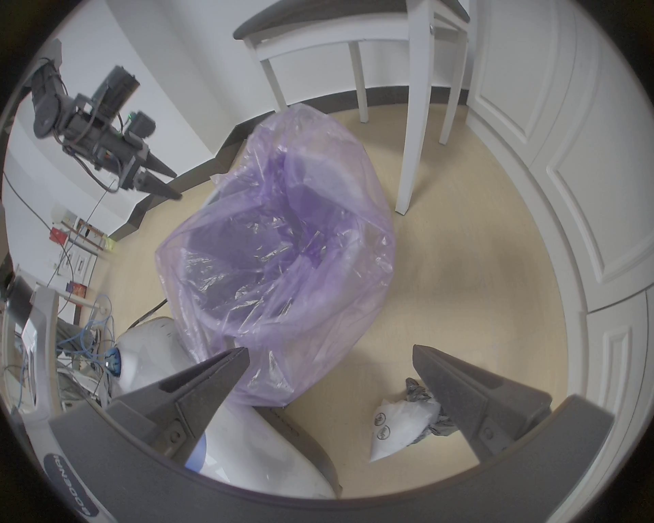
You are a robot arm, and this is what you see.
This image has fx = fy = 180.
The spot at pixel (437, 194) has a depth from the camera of 407 mm.
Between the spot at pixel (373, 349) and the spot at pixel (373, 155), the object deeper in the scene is the spot at pixel (373, 155).
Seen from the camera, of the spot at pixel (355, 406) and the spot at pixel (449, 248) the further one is the spot at pixel (449, 248).
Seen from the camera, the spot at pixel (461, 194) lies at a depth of 391 mm.
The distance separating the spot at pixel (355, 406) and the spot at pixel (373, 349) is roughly 114 mm.
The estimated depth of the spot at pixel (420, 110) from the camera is 176 mm.
